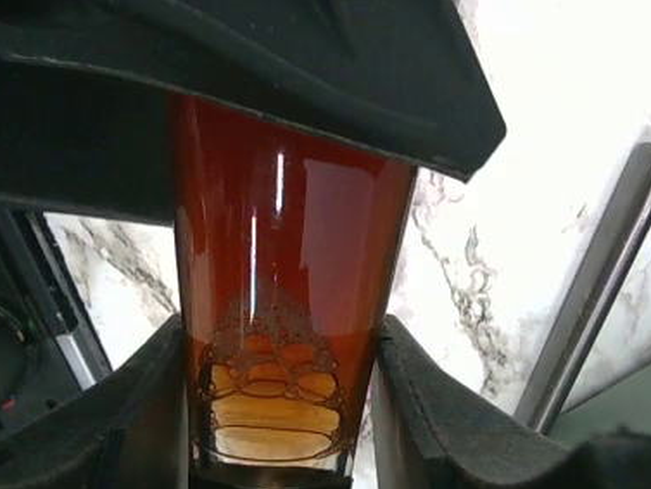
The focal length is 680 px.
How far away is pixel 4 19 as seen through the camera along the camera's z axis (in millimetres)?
61

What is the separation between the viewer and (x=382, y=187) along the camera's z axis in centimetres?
11.6

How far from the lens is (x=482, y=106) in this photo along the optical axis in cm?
10.7

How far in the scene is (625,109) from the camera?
0.29 meters

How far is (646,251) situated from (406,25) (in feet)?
0.87

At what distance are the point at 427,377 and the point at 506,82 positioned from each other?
217mm

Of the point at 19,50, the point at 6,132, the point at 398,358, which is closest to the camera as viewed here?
the point at 19,50

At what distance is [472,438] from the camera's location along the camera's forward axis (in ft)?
0.26

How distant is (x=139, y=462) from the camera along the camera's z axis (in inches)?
3.37

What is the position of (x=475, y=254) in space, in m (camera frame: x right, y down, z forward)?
(0.073, 0.005, 0.330)

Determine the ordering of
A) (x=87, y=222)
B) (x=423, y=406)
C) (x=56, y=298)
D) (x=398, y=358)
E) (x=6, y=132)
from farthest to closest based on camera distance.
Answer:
(x=56, y=298) → (x=87, y=222) → (x=6, y=132) → (x=398, y=358) → (x=423, y=406)

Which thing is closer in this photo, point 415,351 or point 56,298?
point 415,351

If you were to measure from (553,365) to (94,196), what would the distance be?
0.25 meters

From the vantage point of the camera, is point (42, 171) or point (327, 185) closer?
point (327, 185)

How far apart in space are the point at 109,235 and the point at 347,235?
10.02 inches

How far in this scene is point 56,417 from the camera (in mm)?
90

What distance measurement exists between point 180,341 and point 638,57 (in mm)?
241

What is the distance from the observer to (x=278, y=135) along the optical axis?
10.9cm

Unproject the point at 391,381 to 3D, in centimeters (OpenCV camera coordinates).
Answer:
(1.0, 2.0, 10.2)

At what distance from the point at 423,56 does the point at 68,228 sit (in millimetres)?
284

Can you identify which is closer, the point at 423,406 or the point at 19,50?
the point at 19,50

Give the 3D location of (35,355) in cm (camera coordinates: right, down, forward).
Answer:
(-16.0, 6.1, 37.0)

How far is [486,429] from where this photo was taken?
3.23 inches
